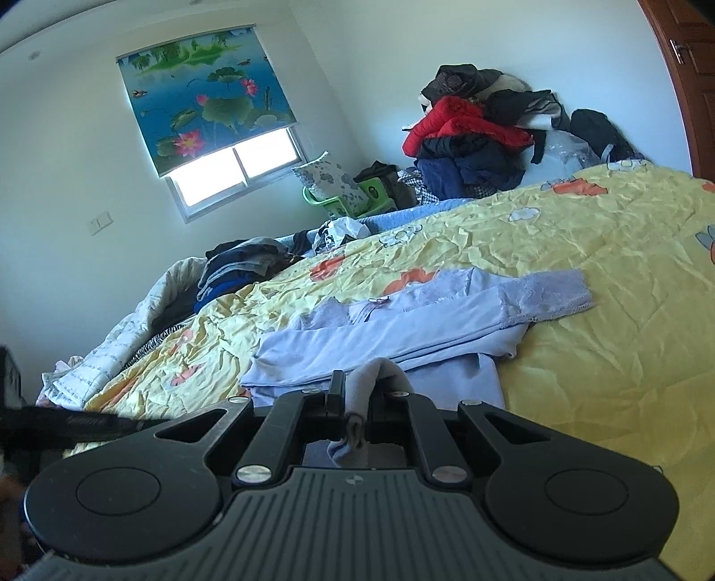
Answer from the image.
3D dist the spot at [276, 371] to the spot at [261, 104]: 260 cm
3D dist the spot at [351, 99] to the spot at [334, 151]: 52 cm
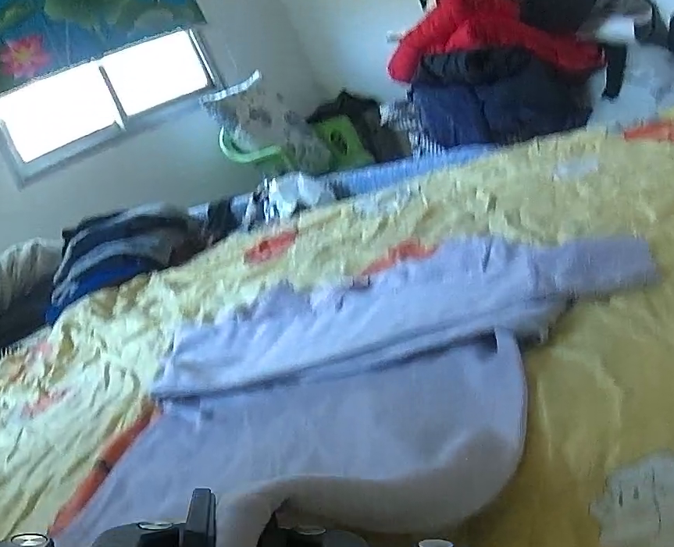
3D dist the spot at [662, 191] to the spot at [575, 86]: 129 cm
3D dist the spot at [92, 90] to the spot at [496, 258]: 237 cm
